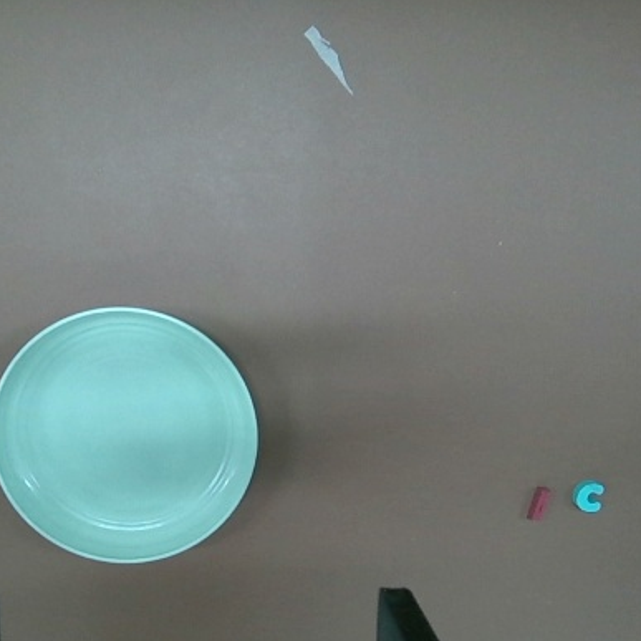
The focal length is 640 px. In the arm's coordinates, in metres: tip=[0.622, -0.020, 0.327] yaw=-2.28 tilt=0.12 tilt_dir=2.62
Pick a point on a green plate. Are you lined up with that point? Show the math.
Green plate: at (123, 428)
Where the gripper would land: (206, 355)
Gap right in the image ≈ -0.065 m
Gap up in the image ≈ -0.058 m
Image right, in the arm's axes = (cos(yaw), sin(yaw)) = (cos(-2.28), sin(-2.28)) = (-0.651, -0.759)
Image up, in the arm's axes = (-sin(yaw), cos(yaw)) = (0.759, -0.651)
Move = gap right × image right + gap up × image up = -0.065 × (-0.651, -0.759) + (-0.058) × (0.759, -0.651) = (-0.002, 0.087) m
New position = tip + move = (0.622, -0.020) + (-0.002, 0.087) = (0.620, 0.067) m
Length of the move = √((-0.002)² + 0.087²) = 0.087 m
Lined up (within 0.02 m)? 0.087 ≥ 0.02, so no
